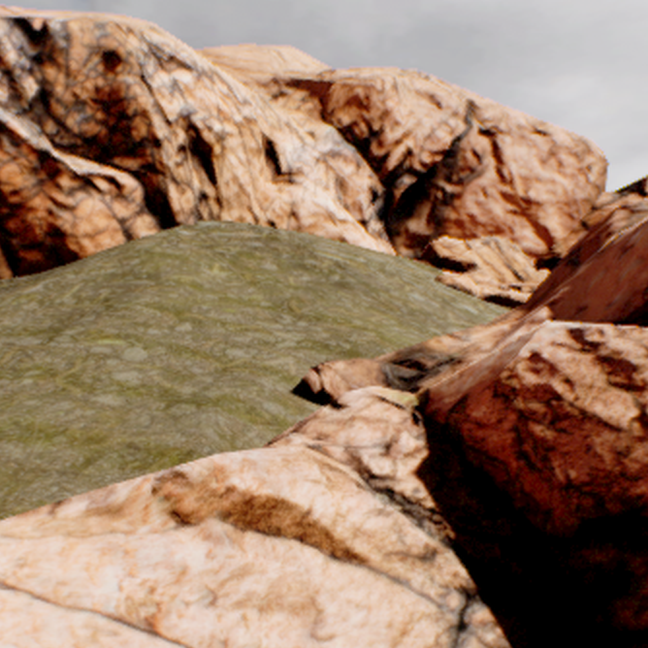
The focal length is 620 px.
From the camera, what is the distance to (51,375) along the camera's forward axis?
15.9 metres

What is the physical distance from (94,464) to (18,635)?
208 inches

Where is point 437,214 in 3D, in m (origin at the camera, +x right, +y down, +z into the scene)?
(9.35, -8.90, 56.79)

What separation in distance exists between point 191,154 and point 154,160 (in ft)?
10.6

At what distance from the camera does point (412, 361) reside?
16.8 m

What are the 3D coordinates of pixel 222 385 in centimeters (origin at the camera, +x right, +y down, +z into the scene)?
(-262, 159, 1554)

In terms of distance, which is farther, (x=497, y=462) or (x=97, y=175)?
(x=97, y=175)

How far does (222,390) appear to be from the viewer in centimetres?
1509

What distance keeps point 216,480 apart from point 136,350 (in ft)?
31.9

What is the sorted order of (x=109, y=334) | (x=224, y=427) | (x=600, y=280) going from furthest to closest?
(x=109, y=334)
(x=600, y=280)
(x=224, y=427)

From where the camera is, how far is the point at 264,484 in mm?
9143

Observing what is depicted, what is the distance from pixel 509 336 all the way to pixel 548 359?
463 centimetres

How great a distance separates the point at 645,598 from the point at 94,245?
96.4 ft

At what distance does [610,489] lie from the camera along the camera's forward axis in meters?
8.96

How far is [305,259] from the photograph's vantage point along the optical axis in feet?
101

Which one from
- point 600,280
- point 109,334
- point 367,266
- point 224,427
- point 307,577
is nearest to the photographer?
point 307,577

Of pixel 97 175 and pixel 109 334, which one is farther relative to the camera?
pixel 97 175

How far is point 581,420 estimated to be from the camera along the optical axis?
9654 mm

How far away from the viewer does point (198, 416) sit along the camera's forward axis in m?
13.3

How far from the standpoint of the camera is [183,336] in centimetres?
1937

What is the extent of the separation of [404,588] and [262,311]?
15.3 metres

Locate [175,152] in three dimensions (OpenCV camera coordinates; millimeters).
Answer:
(-8340, -9237, 35410)

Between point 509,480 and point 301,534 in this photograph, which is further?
point 509,480
